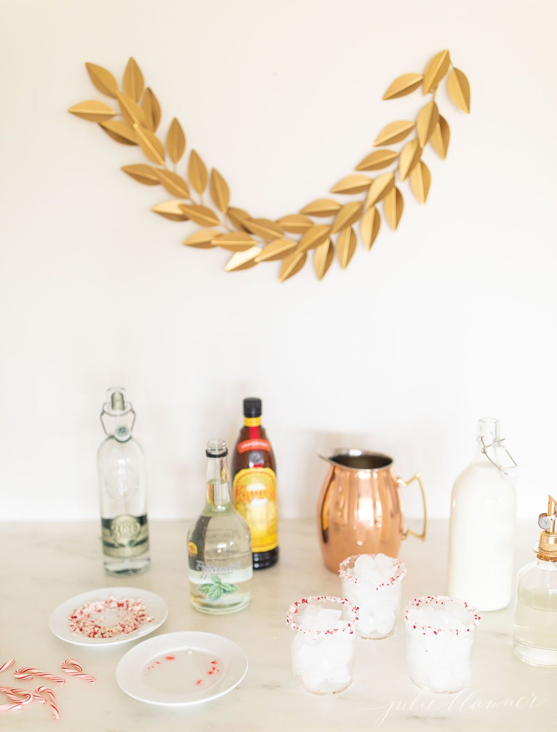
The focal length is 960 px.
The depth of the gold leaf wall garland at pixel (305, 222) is 1.68 m.
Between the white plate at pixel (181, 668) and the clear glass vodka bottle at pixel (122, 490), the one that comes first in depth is the white plate.
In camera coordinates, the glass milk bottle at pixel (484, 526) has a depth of 1.43 m.
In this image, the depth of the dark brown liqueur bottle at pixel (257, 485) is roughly 1.57 m.
